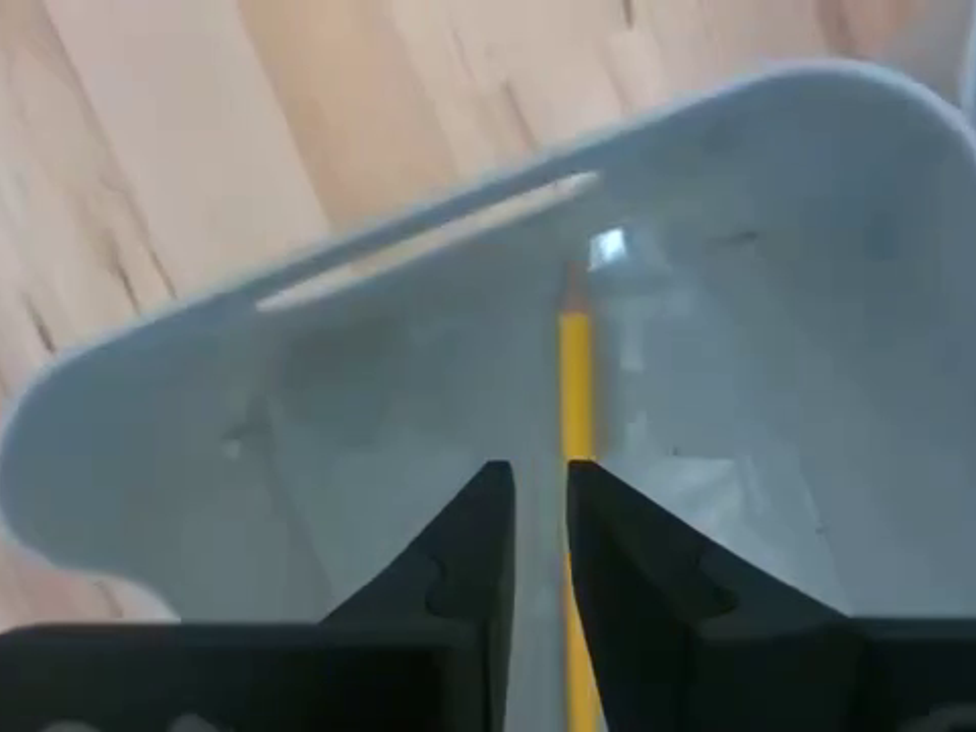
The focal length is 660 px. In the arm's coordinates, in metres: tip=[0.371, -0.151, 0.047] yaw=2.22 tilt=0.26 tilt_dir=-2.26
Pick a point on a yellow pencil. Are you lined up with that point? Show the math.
Yellow pencil: pixel (576, 409)
Spot straight below the gripper: (531, 416)
Error right in the image ~ 0.011 m
Error up in the image ~ 0.003 m
Image right, in the arm's axes = (cos(yaw), sin(yaw)) = (cos(2.22), sin(2.22)) = (-0.605, 0.797)
Image up, in the arm's axes = (-sin(yaw), cos(yaw)) = (-0.797, -0.605)
Move = error right * image right + error up * image up = 0.011 * (-0.605, 0.797) + 0.003 * (-0.797, -0.605) = (-0.009, 0.007) m
New position = tip + move = (0.371, -0.151) + (-0.009, 0.007) = (0.362, -0.144) m
Distance to move = sqrt((-0.009)**2 + 0.007**2) = 0.011 m
Lined up (within 0.02 m)? 0.011 < 0.02, so yes
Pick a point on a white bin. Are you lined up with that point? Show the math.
White bin: pixel (151, 387)
Spot straight below the gripper: (531, 416)
Error right in the image ~ -0.068 m
Error up in the image ~ 0.014 m
Image right, in the arm's axes = (cos(yaw), sin(yaw)) = (cos(2.22), sin(2.22)) = (-0.605, 0.797)
Image up, in the arm's axes = (-sin(yaw), cos(yaw)) = (-0.797, -0.605)
Move = error right * image right + error up * image up = -0.068 * (-0.605, 0.797) + 0.014 * (-0.797, -0.605) = (0.030, -0.063) m
New position = tip + move = (0.371, -0.151) + (0.030, -0.063) = (0.401, -0.214) m
Distance to move = sqrt(0.030**2 + (-0.063)**2) = 0.070 m
Lined up (within 0.02 m)? 0.070 >= 0.02, so no
